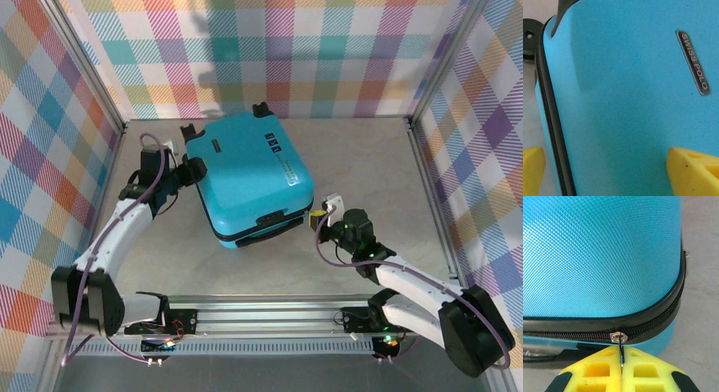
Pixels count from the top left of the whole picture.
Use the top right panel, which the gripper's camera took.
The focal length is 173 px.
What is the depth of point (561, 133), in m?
0.12
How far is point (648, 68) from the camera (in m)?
0.12
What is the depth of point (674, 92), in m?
0.12
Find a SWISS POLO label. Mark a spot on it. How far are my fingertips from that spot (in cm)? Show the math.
Where the fingertips would meet: pixel (605, 156), depth: about 9.3 cm
SWISS POLO label: pixel (692, 62), depth: about 13.3 cm
Ahead = object depth - fingertip depth = 13.3 - 9.3 = 4.0 cm
Right of the fingertips: about 6.8 cm
Down from the fingertips: about -5.8 cm
Distance = sqrt(ahead^2 + right^2 + down^2) = sqrt(4.0^2 + 6.8^2 + (-5.8)^2) = 9.8 cm
